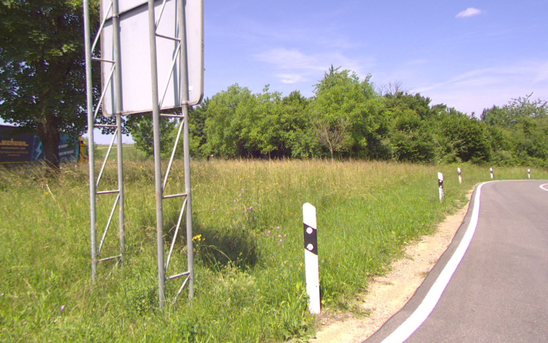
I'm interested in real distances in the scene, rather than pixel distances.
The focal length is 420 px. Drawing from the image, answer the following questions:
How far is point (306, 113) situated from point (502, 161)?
25.2 m

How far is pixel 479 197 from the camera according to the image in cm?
1704

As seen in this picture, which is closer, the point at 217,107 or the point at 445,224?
the point at 445,224

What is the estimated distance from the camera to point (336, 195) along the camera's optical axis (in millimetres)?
12777

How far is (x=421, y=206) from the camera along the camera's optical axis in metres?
12.1

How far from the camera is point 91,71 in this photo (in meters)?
4.93

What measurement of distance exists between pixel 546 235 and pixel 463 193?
37.5ft

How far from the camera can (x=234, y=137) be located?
4850cm

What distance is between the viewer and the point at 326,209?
36.9 ft

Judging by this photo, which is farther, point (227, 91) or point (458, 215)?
point (227, 91)

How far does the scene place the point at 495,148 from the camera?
54754 millimetres

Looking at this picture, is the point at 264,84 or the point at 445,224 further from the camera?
the point at 264,84

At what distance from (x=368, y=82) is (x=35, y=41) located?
3335 centimetres

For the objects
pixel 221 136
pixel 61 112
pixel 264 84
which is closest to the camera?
pixel 61 112

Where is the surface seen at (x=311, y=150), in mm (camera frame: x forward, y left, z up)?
(42669, -3625, 2020)

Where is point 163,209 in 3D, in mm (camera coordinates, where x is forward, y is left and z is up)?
(7507, 1992, -657)

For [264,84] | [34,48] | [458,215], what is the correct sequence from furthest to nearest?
[264,84] → [458,215] → [34,48]

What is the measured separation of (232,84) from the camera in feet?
161

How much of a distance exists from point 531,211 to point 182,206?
9816 mm

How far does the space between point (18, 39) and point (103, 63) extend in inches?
256

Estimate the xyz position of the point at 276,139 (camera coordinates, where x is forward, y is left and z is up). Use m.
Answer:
(45.22, -0.23, 3.29)

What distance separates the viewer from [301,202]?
11.0 meters

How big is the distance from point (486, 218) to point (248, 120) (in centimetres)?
3423
